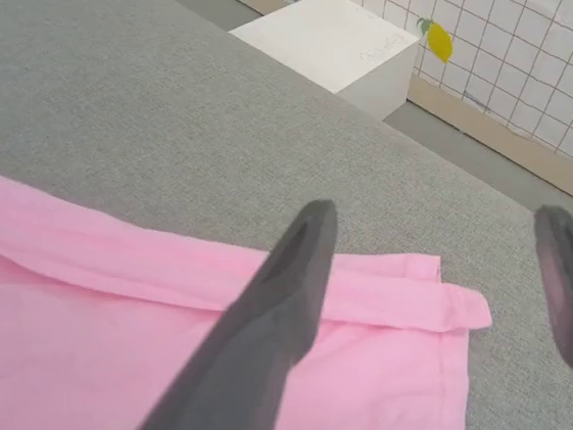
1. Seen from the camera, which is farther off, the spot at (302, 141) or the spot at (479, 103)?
spot at (479, 103)
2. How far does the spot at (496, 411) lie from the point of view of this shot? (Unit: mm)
249
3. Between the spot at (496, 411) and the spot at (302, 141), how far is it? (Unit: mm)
220
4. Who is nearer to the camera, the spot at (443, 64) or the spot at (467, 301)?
spot at (467, 301)
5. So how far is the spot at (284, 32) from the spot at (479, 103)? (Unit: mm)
364
